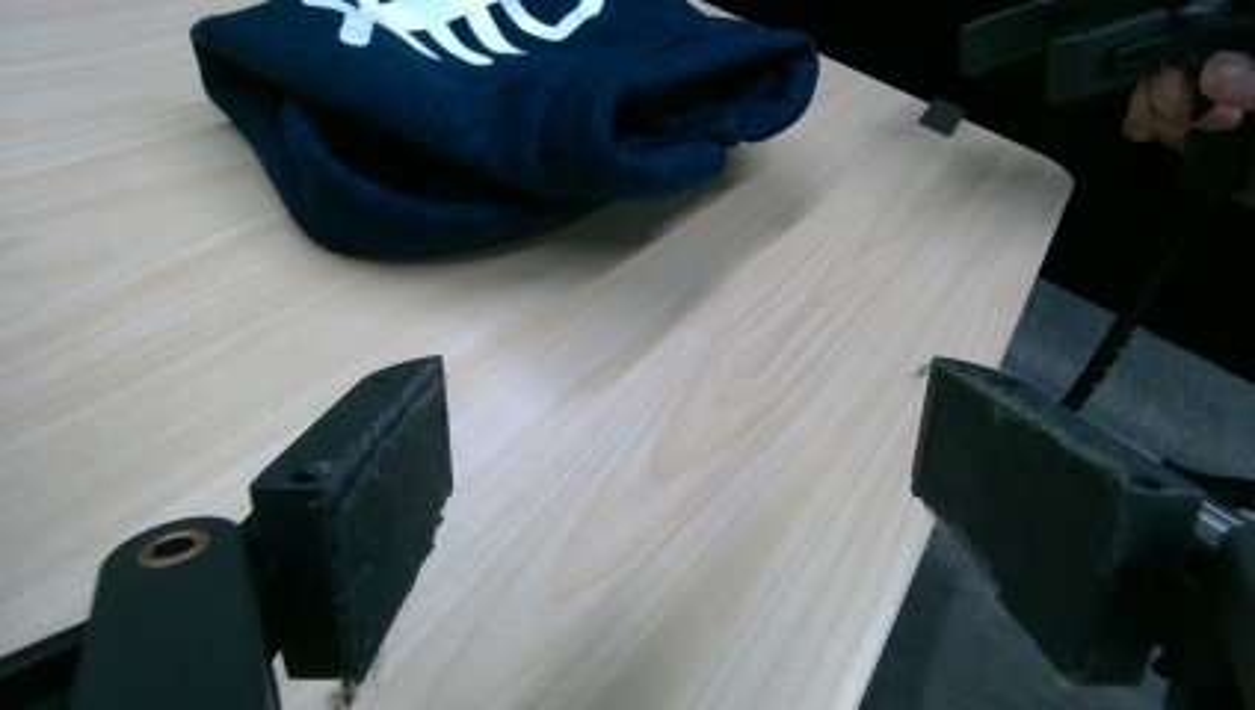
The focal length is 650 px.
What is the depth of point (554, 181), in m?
0.191
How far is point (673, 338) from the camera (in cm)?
21.7
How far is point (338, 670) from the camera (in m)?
0.068
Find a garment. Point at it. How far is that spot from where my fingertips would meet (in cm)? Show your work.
Where the fingertips would meet: pixel (682, 397), depth ≈ 11.4 cm
Garment: pixel (445, 119), depth ≈ 19.6 cm
Forward = object depth - fingertip depth = 19.6 - 11.4 = 8.2 cm
Right of the fingertips ≈ -6.5 cm
Down from the fingertips ≈ -7.9 cm
Distance = √(forward² + right² + down²) = √(8.2² + (-6.5)² + (-7.9)²) = 13.1 cm
